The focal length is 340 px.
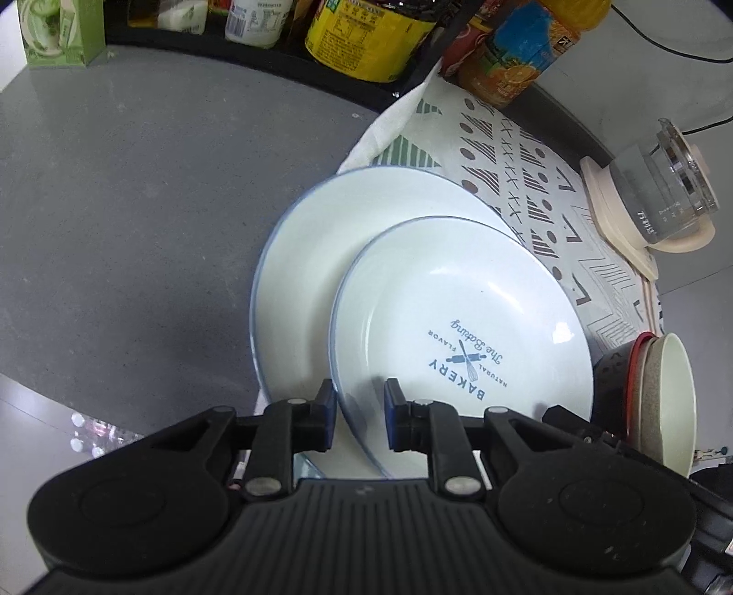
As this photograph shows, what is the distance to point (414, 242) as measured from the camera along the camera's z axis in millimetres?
192

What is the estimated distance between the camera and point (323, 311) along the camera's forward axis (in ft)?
0.546

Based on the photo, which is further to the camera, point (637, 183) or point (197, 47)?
point (637, 183)

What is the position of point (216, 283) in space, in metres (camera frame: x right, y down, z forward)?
(-0.084, -0.013, 0.185)

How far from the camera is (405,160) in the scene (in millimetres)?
265

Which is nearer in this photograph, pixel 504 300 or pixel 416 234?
pixel 416 234

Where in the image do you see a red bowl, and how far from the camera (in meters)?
(627, 386), 0.193 meters

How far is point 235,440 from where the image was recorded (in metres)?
0.089

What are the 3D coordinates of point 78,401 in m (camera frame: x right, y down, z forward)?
(-0.157, 0.053, 0.133)

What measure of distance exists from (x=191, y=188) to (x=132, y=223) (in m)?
0.045

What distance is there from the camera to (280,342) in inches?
5.74

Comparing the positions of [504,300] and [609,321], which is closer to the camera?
[504,300]

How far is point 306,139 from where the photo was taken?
23.9 centimetres

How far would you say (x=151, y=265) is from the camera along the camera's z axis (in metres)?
0.171

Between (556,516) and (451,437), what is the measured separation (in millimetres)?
37

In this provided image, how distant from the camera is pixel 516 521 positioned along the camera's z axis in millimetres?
47

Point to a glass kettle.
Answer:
[659, 201]

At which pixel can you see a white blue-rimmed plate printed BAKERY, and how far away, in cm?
(458, 320), 20.1 cm

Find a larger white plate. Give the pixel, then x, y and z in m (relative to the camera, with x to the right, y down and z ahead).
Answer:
(311,256), at (-0.025, -0.024, 0.166)

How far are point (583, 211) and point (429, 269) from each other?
1.115ft

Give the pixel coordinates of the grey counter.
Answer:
(114, 206)

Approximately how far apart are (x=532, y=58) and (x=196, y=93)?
351 mm

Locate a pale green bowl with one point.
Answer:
[678, 393]
